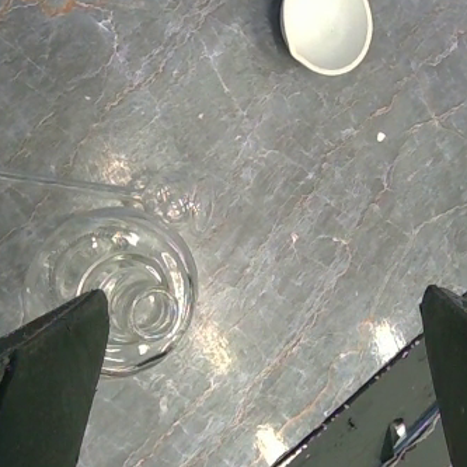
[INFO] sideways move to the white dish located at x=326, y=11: 1.4 inches right.
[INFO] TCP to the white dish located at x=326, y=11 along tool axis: 9.2 inches.
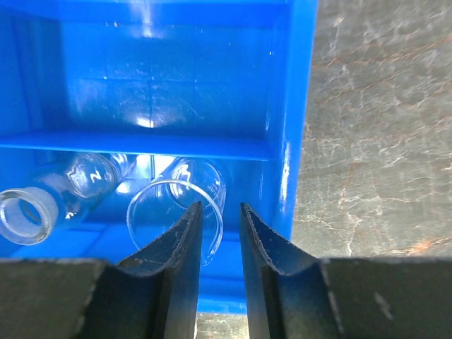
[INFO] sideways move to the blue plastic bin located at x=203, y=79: 0.5 inches left.
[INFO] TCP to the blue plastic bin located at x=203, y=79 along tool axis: 4.1 inches.
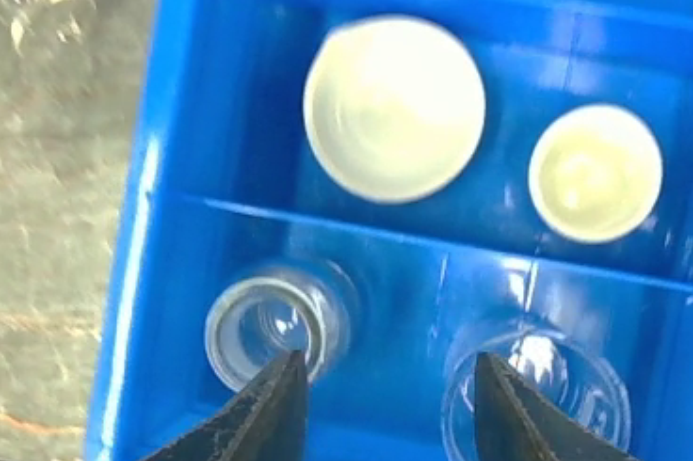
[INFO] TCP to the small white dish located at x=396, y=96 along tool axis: 5.5 inches.
